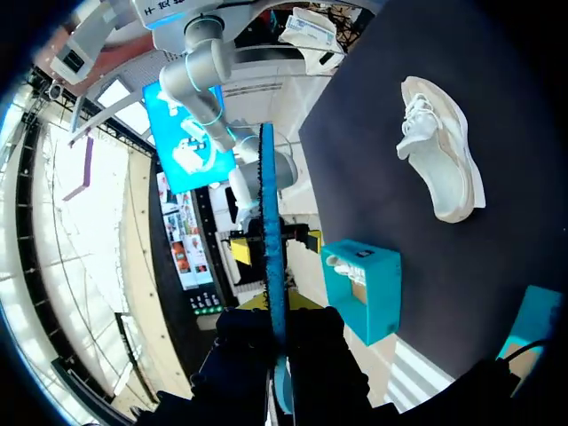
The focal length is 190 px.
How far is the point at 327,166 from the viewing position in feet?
2.750

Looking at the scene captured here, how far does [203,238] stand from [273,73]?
6054mm

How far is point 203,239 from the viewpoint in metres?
6.767

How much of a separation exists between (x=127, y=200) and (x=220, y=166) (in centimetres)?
508.2

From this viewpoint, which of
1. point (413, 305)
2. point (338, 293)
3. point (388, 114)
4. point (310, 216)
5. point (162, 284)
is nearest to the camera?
point (388, 114)

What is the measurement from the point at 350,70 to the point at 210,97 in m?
0.441

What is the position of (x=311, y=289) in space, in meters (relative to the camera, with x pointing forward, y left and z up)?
(5.268, -0.893, -2.147)

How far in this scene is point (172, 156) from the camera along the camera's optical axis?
132.9cm

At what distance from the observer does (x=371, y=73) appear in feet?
1.183

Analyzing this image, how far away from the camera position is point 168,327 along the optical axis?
4.712 metres

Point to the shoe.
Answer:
(439, 146)

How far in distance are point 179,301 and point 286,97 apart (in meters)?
7.407

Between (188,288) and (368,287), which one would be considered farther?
(188,288)

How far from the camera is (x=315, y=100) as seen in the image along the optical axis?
2278mm

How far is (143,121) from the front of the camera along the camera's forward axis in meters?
2.543

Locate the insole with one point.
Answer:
[272,240]

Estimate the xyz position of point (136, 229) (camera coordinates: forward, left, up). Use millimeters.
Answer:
(4621, 4601, -370)

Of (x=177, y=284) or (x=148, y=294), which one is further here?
(x=177, y=284)

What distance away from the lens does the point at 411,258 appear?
42.4cm
